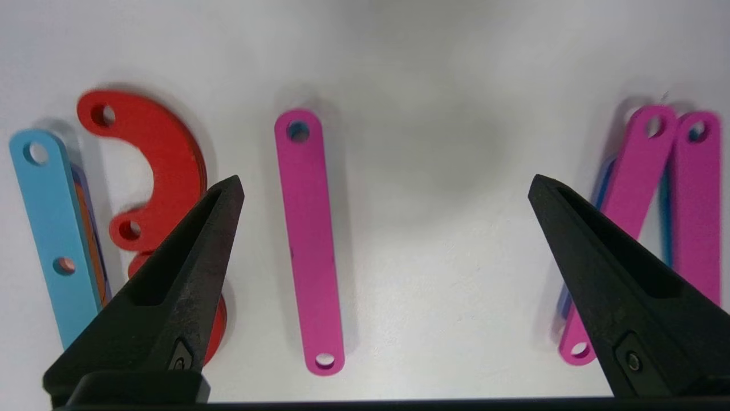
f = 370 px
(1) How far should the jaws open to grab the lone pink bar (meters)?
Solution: Approximately 0.020 m
